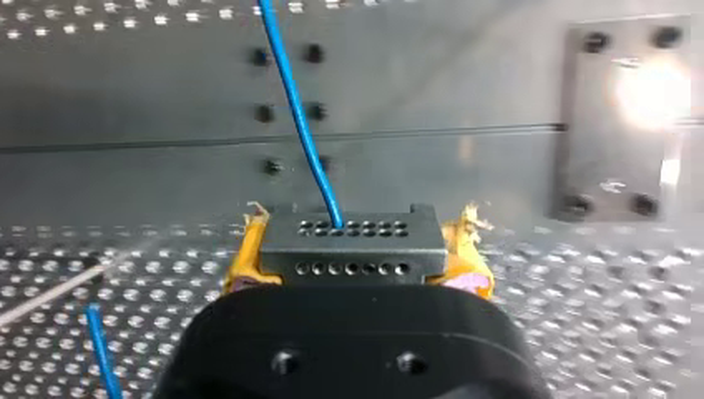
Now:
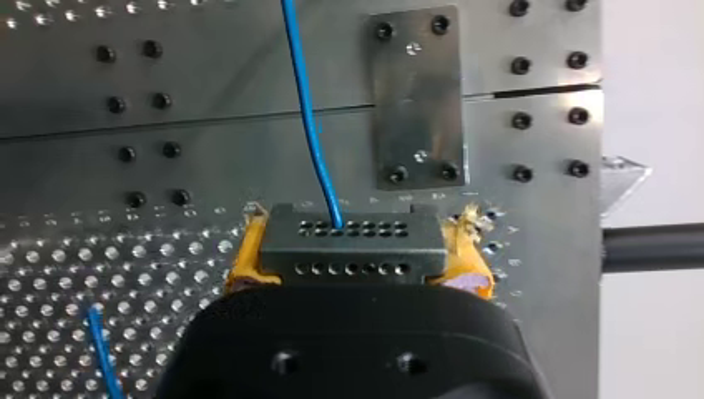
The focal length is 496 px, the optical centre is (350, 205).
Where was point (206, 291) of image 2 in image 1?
hidden
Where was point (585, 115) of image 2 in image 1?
out of view
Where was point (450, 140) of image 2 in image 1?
[656, 169]
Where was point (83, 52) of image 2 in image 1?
[235, 54]
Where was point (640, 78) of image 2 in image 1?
out of view
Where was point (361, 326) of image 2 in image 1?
on the gripper
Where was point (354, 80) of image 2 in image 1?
[545, 96]
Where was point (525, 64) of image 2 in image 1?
out of view
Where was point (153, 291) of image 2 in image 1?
hidden
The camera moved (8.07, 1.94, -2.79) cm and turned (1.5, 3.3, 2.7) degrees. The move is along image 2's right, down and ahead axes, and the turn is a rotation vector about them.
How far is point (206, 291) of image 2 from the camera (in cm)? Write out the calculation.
Match in image 1: hidden, so can't triangulate
Depth by eye ≈ 33.7 cm
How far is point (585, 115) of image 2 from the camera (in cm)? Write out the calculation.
Match in image 1: out of view, so can't triangulate
Depth by eye ≈ 27.8 cm
